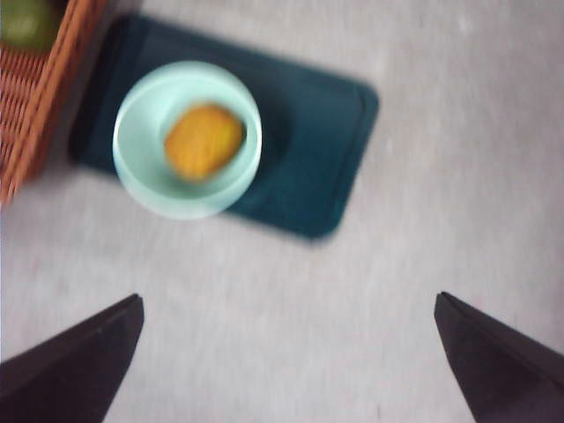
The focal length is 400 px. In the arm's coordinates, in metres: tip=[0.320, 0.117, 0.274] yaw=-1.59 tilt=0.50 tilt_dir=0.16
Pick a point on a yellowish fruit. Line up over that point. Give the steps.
Yellowish fruit: at (26, 24)
Spot straight below the gripper: (313, 274)
Gap right in the image ≈ -0.237 m
Gap up in the image ≈ 0.206 m
Image right, in the arm's axes = (cos(yaw), sin(yaw)) = (cos(-1.59), sin(-1.59)) = (-0.019, -1.000)
Image up, in the arm's axes = (-sin(yaw), cos(yaw)) = (1.000, -0.019)
Move = gap right * image right + gap up * image up = -0.237 * (-0.019, -1.000) + 0.206 * (1.000, -0.019) = (0.211, 0.233) m
Goal = tip + move = (0.320, 0.117) + (0.211, 0.233) = (0.531, 0.350) m
Length of the move = sqrt(0.211^2 + 0.233^2) = 0.314 m
Lined up before moving (within 0.02 m)? 0.314 >= 0.02, so no
